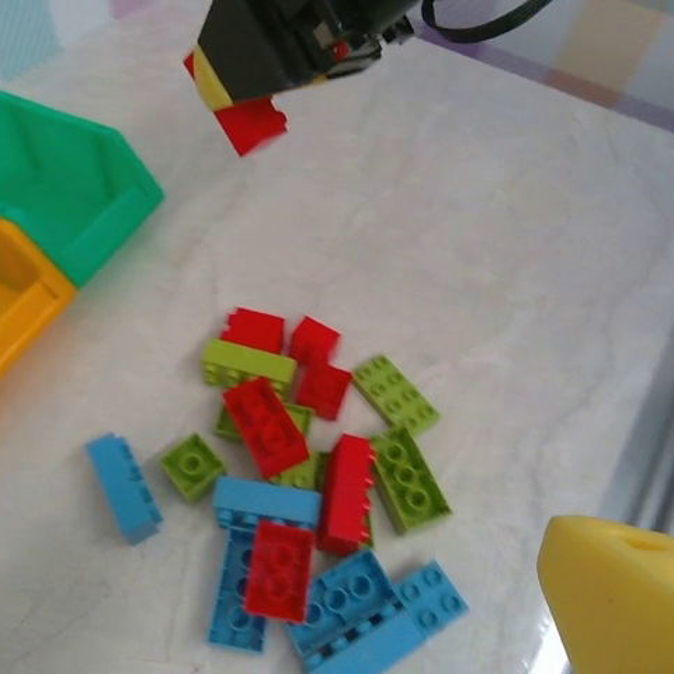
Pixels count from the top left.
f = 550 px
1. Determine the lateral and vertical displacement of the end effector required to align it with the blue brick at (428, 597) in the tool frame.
right: 9.5 cm, down: 19.5 cm
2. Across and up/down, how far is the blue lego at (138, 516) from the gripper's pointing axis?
left: 7.2 cm, down: 16.2 cm
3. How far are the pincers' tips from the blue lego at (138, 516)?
approx. 25.0 cm
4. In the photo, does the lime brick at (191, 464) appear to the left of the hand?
yep
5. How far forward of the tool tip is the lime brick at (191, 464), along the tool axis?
approx. 21.7 cm
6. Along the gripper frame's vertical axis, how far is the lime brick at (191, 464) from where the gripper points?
down: 15.6 cm
